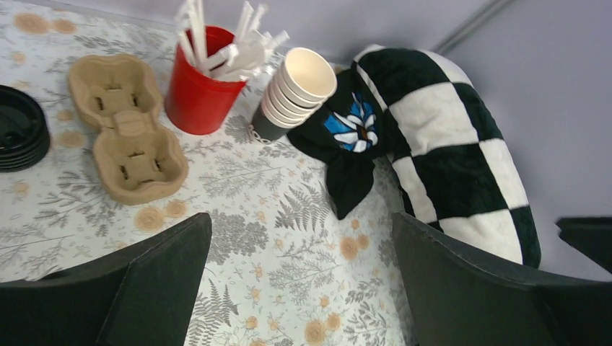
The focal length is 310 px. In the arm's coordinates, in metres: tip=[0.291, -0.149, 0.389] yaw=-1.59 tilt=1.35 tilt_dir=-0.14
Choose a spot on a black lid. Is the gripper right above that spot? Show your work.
Black lid: pixel (24, 132)
Going straight down, the gripper lands at: (173, 286)
Gap right in the image ≈ -0.209 m
Gap up in the image ≈ 0.158 m
Image right, in the arm's axes = (cos(yaw), sin(yaw)) = (cos(-1.59), sin(-1.59)) = (-0.019, -1.000)
Image up, in the arm's axes = (-sin(yaw), cos(yaw)) = (1.000, -0.019)
Move = gap right · image right + gap up · image up = -0.209 · (-0.019, -1.000) + 0.158 · (1.000, -0.019) = (0.162, 0.206) m
Goal = tip + move = (0.291, -0.149) + (0.162, 0.206) = (0.453, 0.057) m
Length of the move = √(0.162² + 0.206²) = 0.262 m
Lined up (within 0.02 m)? 0.262 ≥ 0.02, so no
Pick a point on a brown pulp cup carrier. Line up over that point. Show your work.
Brown pulp cup carrier: pixel (117, 99)
Going straight down, the gripper lands at: (173, 286)
Gap right in the image ≈ -0.133 m
Gap up in the image ≈ 0.255 m
Image right, in the arm's axes = (cos(yaw), sin(yaw)) = (cos(-1.59), sin(-1.59)) = (-0.019, -1.000)
Image up, in the arm's axes = (-sin(yaw), cos(yaw)) = (1.000, -0.019)
Move = gap right · image right + gap up · image up = -0.133 · (-0.019, -1.000) + 0.255 · (1.000, -0.019) = (0.258, 0.128) m
Goal = tip + move = (0.291, -0.149) + (0.258, 0.128) = (0.549, -0.021) m
Length of the move = √(0.258² + 0.128²) = 0.288 m
Lined up before the move (within 0.02 m)? 0.288 ≥ 0.02, so no
